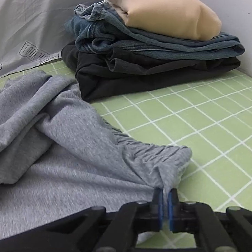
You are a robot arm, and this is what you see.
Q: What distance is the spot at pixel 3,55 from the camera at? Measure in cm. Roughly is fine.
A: approx. 44 cm
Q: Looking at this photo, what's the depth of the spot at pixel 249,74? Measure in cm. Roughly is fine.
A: approx. 39 cm
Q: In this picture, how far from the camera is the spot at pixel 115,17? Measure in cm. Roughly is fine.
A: approx. 26 cm
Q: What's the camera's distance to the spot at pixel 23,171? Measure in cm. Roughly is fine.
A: approx. 17 cm
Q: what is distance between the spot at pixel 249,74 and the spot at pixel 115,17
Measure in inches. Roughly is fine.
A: approx. 13 in
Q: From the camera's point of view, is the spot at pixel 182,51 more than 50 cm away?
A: no
